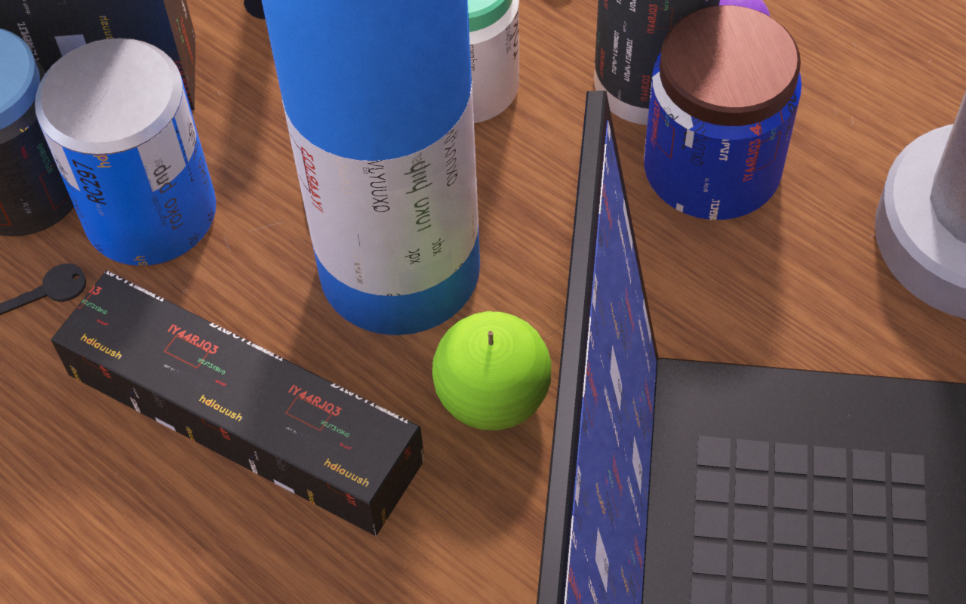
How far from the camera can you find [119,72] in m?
0.803

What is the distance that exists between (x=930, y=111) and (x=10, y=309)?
527 millimetres

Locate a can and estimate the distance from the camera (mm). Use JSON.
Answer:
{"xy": [127, 150], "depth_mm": 783}

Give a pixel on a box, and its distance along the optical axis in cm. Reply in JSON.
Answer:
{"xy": [241, 401], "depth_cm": 78.4}

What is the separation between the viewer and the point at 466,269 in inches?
32.68

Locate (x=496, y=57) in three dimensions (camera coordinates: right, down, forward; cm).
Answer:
(0.7, -13.4, 87.2)

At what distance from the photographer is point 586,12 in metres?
0.961

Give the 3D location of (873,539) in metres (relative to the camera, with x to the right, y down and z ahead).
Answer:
(0.188, 0.114, 0.766)

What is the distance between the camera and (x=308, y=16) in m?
0.647

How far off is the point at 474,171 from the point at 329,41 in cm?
15.2

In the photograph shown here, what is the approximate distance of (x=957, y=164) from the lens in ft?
2.609

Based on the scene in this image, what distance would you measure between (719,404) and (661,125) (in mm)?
149

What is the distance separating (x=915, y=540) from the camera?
0.765 m

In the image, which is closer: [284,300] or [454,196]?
[454,196]

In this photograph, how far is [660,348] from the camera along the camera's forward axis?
83.9 cm

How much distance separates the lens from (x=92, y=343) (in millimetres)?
803

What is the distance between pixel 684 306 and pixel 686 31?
0.475 feet

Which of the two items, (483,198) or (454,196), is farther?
(483,198)
